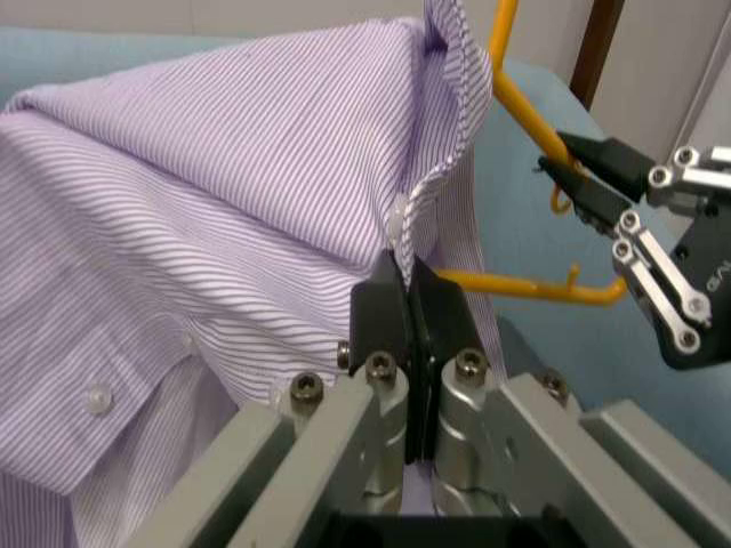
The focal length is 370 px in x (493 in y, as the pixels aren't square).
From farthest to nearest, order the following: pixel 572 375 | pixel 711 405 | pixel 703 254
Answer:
pixel 572 375 → pixel 711 405 → pixel 703 254

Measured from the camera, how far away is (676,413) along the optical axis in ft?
1.62

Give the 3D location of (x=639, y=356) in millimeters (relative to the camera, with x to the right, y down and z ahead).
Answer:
(401, 87, 534)

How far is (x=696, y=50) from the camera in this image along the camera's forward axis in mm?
824

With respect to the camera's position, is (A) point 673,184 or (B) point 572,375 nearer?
(A) point 673,184

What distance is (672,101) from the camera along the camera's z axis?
34.04 inches

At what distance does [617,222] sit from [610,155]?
33 millimetres

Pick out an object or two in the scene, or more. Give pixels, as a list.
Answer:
- hanger (519, 284)
- collar (402, 217)
- shirt (229, 193)

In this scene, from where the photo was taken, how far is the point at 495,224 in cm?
74.0

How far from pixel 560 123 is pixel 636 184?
0.45 meters

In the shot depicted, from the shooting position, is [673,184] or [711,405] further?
[711,405]

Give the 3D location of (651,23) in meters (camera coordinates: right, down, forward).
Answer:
(0.599, -0.395, 0.764)

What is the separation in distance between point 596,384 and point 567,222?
0.20m

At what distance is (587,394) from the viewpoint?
61.3 centimetres

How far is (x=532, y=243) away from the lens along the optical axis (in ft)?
2.27

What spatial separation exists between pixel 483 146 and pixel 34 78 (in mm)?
640

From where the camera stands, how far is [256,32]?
0.55m

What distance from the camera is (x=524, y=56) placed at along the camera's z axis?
0.70 m
